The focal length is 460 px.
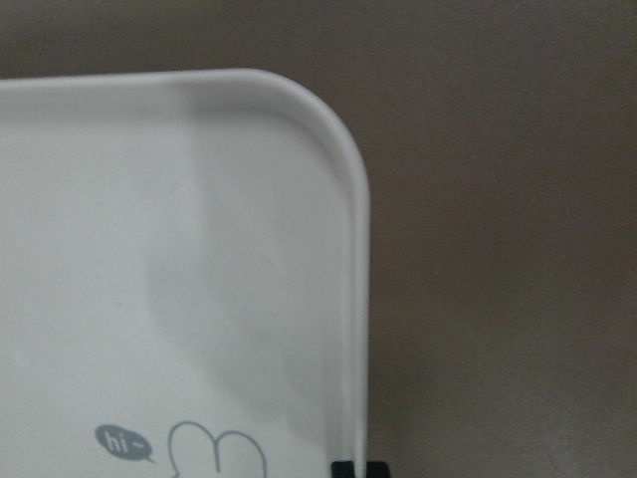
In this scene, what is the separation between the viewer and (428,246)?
8.08 inches

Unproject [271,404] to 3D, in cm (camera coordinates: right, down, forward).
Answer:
(-2.2, 7.6, 20.8)

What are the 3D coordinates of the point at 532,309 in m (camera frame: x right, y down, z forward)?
(0.092, 0.031, 0.198)

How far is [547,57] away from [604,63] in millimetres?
20

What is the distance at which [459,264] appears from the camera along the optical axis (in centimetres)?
20.3

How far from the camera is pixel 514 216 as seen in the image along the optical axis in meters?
0.192

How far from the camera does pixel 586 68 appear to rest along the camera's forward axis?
0.173 meters

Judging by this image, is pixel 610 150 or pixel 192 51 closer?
pixel 610 150

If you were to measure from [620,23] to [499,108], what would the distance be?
0.050 m

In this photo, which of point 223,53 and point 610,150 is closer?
point 610,150

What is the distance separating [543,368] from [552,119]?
10.7 centimetres

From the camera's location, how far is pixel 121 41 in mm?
227

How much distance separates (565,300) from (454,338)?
1.94 inches

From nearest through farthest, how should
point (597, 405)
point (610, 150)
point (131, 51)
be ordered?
point (610, 150), point (597, 405), point (131, 51)

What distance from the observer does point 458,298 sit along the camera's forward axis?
206mm

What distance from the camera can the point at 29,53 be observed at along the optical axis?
0.245 metres

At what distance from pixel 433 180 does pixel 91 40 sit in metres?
0.184

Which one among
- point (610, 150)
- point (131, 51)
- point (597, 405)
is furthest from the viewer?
point (131, 51)

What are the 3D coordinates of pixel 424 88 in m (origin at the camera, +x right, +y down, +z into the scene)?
(0.044, -0.062, 0.192)

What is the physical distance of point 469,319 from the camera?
20.7cm

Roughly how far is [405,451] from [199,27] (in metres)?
0.228

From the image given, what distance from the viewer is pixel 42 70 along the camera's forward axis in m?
0.244
